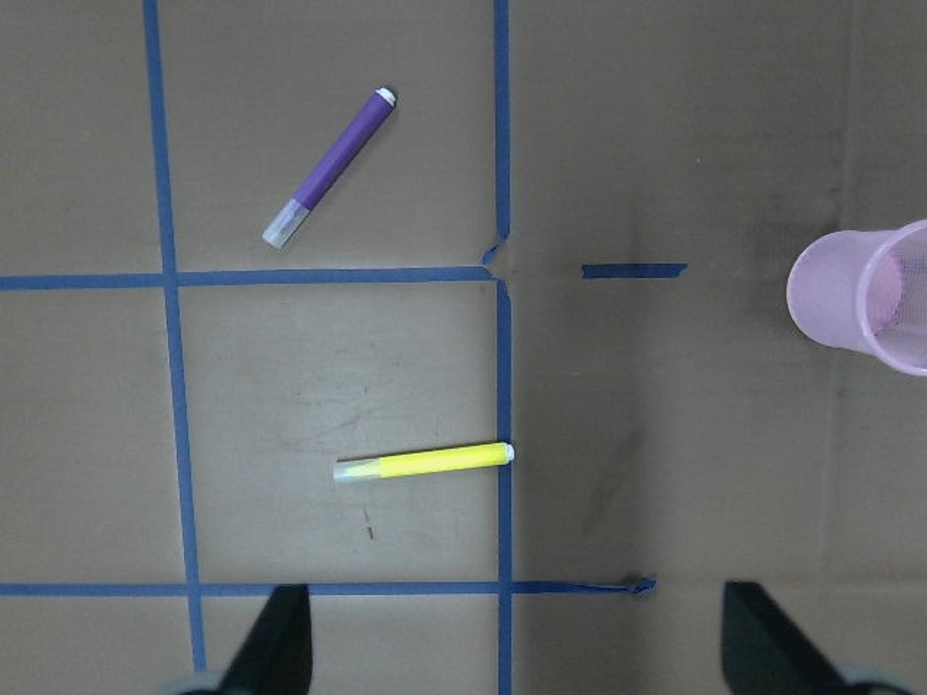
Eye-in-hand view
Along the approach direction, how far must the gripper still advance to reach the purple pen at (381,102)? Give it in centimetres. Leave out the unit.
31.5
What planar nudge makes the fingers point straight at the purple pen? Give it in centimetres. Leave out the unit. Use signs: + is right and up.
[-7.0, 19.4]
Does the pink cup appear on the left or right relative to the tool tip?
right
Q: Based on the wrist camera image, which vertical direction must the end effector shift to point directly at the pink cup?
up
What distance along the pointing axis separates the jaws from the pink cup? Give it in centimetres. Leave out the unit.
22.7
